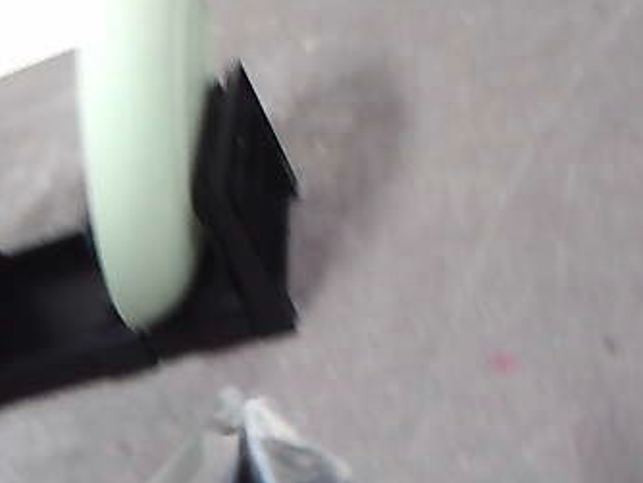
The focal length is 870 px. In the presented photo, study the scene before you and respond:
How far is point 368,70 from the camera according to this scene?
54.8cm

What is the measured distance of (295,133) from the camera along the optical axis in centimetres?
52.1

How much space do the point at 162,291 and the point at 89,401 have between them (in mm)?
86

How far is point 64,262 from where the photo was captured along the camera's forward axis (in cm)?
48.6

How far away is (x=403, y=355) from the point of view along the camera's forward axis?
350 millimetres

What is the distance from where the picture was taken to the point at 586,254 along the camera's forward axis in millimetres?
357

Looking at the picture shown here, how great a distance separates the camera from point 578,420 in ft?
0.979

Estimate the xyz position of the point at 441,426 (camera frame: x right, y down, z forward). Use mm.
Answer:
(43, 67, 316)

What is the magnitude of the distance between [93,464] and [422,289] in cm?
16.0

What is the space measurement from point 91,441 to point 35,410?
4.7cm

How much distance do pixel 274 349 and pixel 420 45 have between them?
0.251 meters

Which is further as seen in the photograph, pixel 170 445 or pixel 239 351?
pixel 239 351

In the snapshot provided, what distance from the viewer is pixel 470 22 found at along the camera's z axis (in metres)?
0.546

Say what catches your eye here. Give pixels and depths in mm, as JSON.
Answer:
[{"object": "sage green plate", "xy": [141, 85], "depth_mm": 298}]

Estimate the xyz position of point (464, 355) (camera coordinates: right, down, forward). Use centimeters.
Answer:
(5.5, 4.4, 33.8)

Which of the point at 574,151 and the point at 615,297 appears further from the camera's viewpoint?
the point at 574,151

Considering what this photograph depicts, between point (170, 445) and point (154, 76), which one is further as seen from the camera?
point (170, 445)

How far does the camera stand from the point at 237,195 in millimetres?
360
